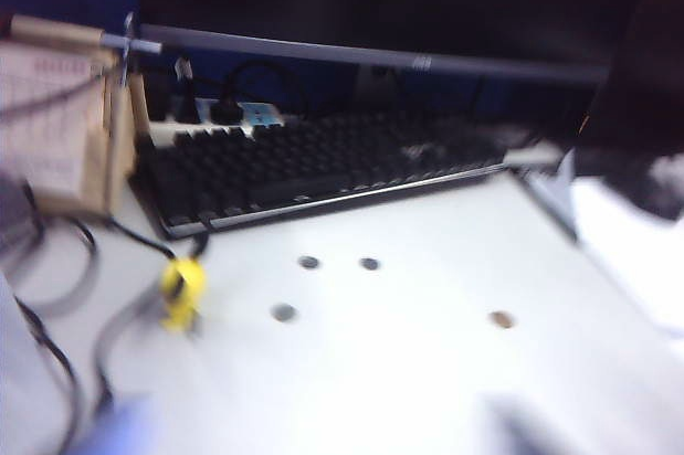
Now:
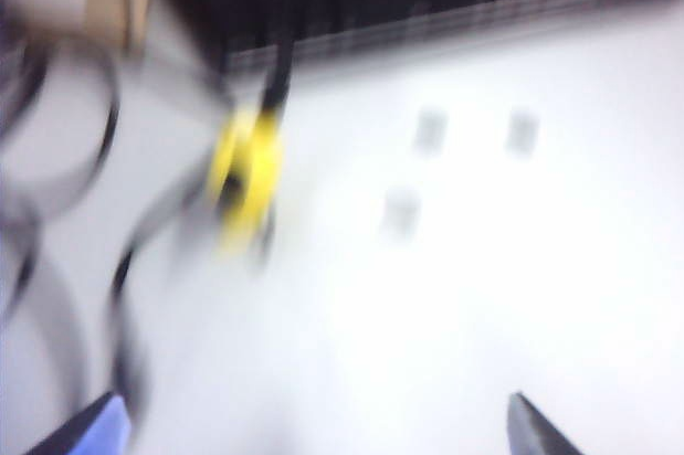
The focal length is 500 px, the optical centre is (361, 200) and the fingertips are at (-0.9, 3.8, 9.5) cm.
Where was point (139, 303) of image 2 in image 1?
[114, 367]
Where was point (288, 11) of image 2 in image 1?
[213, 200]
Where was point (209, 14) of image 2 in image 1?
[160, 203]
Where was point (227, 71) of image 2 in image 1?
[170, 236]
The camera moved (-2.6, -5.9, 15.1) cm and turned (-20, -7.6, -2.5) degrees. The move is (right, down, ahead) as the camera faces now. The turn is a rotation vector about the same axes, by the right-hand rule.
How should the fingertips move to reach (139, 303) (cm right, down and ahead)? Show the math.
In image 1: (114, 367)
Lens distortion: small
Without the rotation = (114, 367) rotated by (20, 7.6, 2.5) degrees = (199, 174)
Disparity in y = 174 − 303 = -129 px
Pixels from centre = 174 − 200 = -26 px
Depth = (focal length × move down − pixels from centre × move ahead) ÷ disparity = (500 × (-5.9) − (-26) × 15.1) ÷ (-129) = (-2950 − (-392.6)) ÷ (-129) = -2557.4 ÷ (-129) = 19.8 cm
Right of the camera = (x − centre x) × depth ÷ focal length = (139 − 361) × 19.8 ÷ 500 = -8.8 cm
Down from the camera = (y − centre y) × depth ÷ focal length = (303 − 200) × 19.8 ÷ 500 = 4.1 cm
From the fingertips = (right, down, depth) − fingertips = (-8.8, 4.1, 19.8) − (-0.9, 3.8, 9.5) = (-7.9, 0.3, 10.3) cm
If I closed now, would that point be between the fingertips? no
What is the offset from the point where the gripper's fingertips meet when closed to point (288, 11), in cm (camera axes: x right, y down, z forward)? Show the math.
In image 1: (213, 200)
Lens distortion: small
Without the rotation = (213, 200) rotated by (20, 7.6, 2.5) degrees = (280, 15)
Disparity in x = 280 − 288 = -8 px, too small to triangulate
Depth ≈ 29.8 cm
Right of the camera = (x − centre x) × depth ÷ focal length = (288 − 361) × 29.8 ÷ 500 = -4.4 cm
Down from the camera = (y − centre y) × depth ÷ focal length = (11 − 200) × 29.8 ÷ 500 = -11.3 cm
From the fingertips = (right, down, depth) − fingertips = (-4.4, -11.3, 29.8) − (-0.9, 3.8, 9.5) = (-3.5, -15.1, 20.3) cm
If I closed now, would that point be between the fingertips? no
